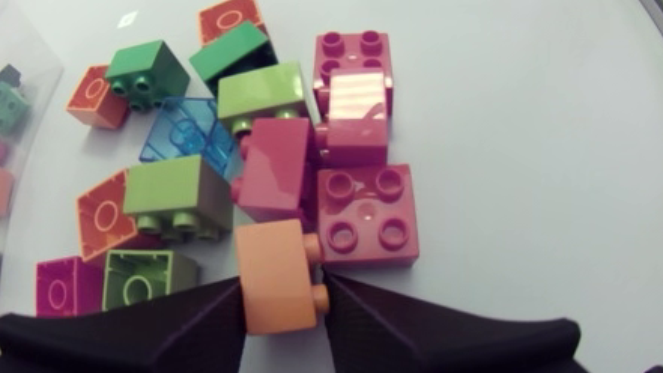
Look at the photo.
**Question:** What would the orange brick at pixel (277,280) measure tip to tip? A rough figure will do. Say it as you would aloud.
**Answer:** Three centimetres.

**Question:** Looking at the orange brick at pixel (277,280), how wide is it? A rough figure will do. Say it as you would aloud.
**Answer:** Two centimetres.

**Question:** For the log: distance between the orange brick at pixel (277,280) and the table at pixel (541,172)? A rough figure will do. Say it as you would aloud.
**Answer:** Eleven centimetres.

